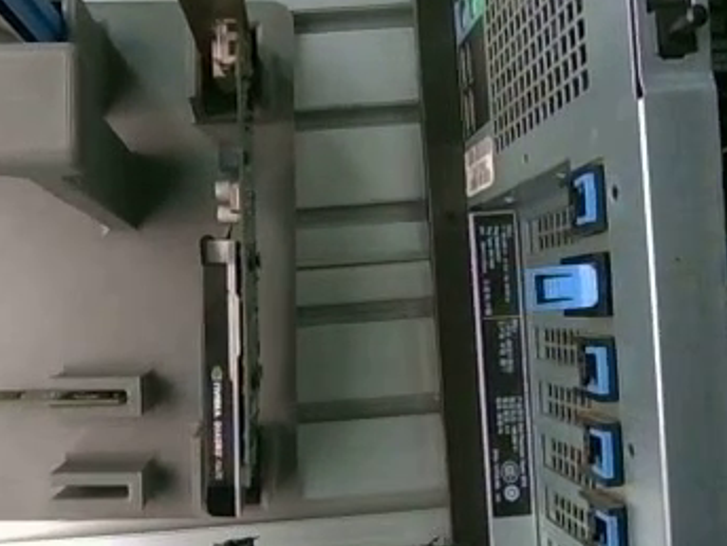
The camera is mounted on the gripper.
<question>Distance from camera: which is greater, the spot at pixel 554,288 or the spot at pixel 453,56?</question>
<answer>spot at pixel 453,56</answer>
<question>Is the spot at pixel 704,375 more in the foreground than the spot at pixel 56,223? Write 1 for yes and 0 for no.</question>
<answer>1</answer>
<question>Could you estimate how far the spot at pixel 337,235 is from the camera in inches?</question>
<answer>13.6</answer>
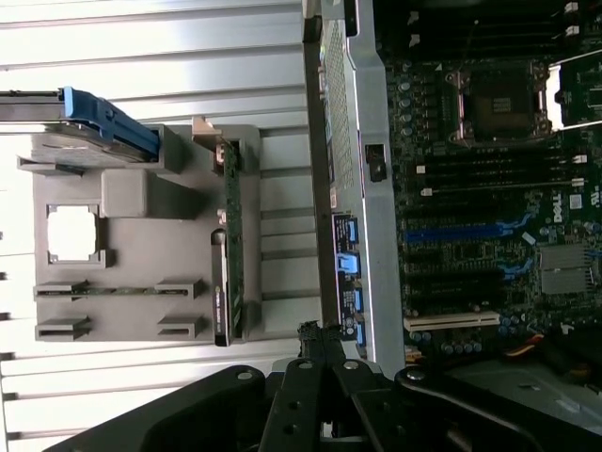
<question>Distance from camera: which is greater, the spot at pixel 166,409 or the spot at pixel 78,375?</question>
<answer>spot at pixel 78,375</answer>
<question>Could you estimate how far the spot at pixel 149,29 is from the camera in inches?</question>
<answer>14.1</answer>
